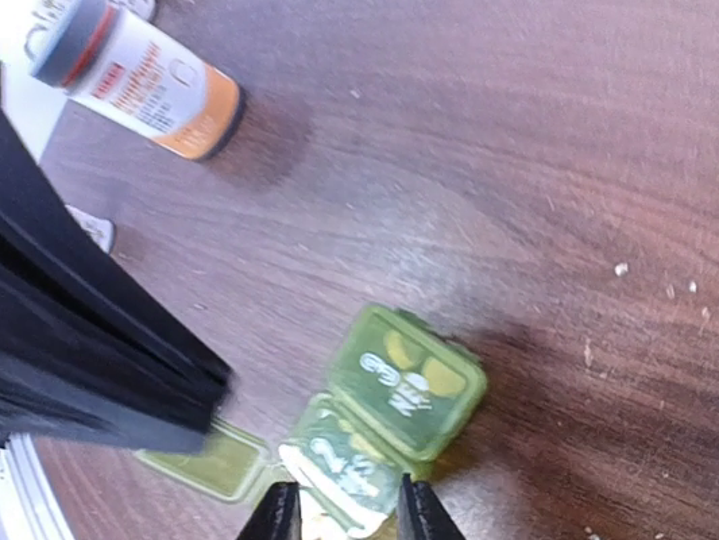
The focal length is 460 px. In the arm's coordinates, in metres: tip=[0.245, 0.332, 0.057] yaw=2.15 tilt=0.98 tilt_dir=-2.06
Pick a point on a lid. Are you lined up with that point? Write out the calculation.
Lid: at (413, 386)
Spot straight below the gripper: (393, 491)
Error right in the image: about 0.008 m
Error up in the image: about 0.027 m
Image right, in the arm's axes = (cos(yaw), sin(yaw)) = (cos(2.15), sin(2.15)) = (-0.547, 0.837)
Image up, in the arm's axes = (-sin(yaw), cos(yaw)) = (-0.837, -0.547)
Move = error right * image right + error up * image up = 0.008 * (-0.547, 0.837) + 0.027 * (-0.837, -0.547) = (-0.027, -0.008) m
New position = tip + move = (0.245, 0.332) + (-0.027, -0.008) = (0.218, 0.324) m
Length of the move = sqrt((-0.027)^2 + (-0.008)^2) = 0.028 m
Lined up (within 0.02 m)? 0.028 >= 0.02, so no
